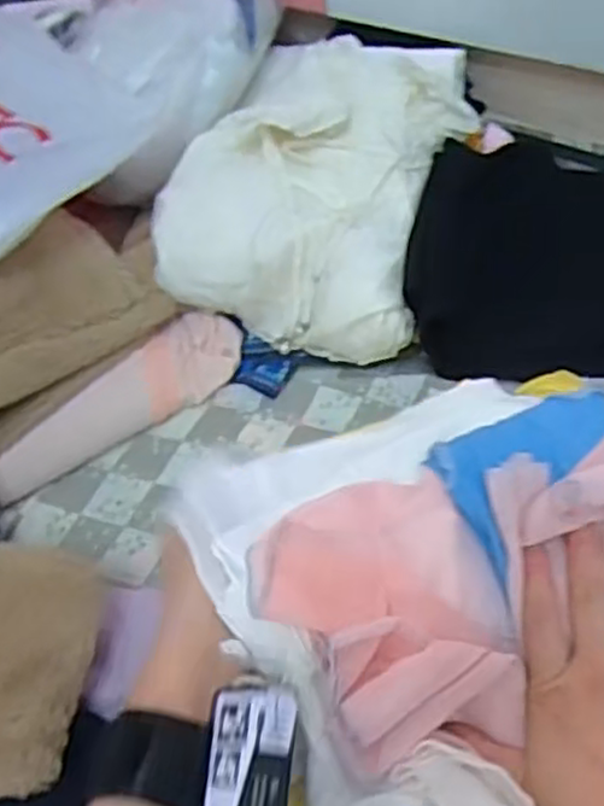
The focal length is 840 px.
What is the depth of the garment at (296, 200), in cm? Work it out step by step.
Endpoints: (354, 37), (261, 339)
Actual size ≈ 26.1 cm
Apparent size = sqrt((354 - 261)^2 + (339 - 37)^2) = 316 px
Depth = focal length * actual size / apparent size = 840 * 26.1 / 316 = 69.4 cm
